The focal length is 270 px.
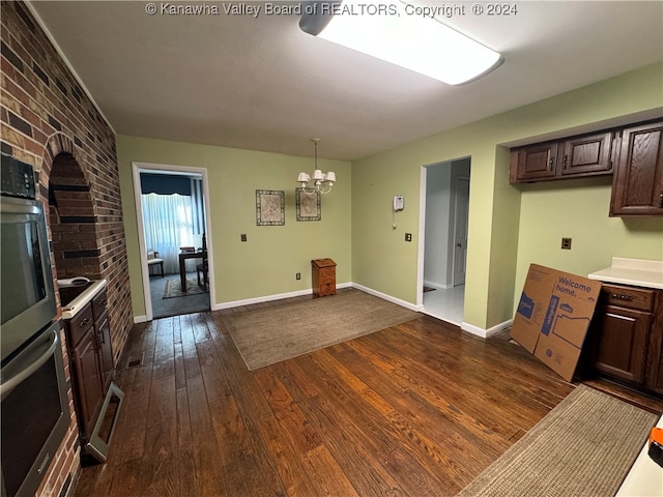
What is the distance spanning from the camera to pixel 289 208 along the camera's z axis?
4.48 meters

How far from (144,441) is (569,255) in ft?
12.9

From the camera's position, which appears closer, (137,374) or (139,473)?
(139,473)

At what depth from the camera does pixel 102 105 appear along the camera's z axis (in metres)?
2.41

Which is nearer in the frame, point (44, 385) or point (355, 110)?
point (44, 385)

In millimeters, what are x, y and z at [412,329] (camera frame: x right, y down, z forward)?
(986, 986, 3295)

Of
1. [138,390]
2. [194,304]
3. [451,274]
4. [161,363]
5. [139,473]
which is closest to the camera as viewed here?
[139,473]

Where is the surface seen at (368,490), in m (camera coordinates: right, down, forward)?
(0.19, 1.24, 1.39)

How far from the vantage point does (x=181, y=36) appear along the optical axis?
1.53 meters

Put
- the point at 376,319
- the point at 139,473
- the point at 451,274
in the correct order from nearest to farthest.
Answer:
1. the point at 139,473
2. the point at 376,319
3. the point at 451,274

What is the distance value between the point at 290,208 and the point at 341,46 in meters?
3.02

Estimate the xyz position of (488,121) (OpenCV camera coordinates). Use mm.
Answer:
(1618, -1308, 2801)

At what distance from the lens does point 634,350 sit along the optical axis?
2.03 meters

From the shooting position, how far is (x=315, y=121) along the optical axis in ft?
9.46

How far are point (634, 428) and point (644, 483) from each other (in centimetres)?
168

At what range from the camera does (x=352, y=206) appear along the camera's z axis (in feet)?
16.6

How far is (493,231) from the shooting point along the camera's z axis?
2.90m

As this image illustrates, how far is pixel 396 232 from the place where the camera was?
4129mm

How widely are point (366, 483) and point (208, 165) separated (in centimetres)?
386

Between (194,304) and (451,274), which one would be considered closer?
(194,304)

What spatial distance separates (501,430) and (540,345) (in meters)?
1.21

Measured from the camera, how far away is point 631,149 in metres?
2.11

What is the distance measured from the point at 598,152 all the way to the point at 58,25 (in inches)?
151
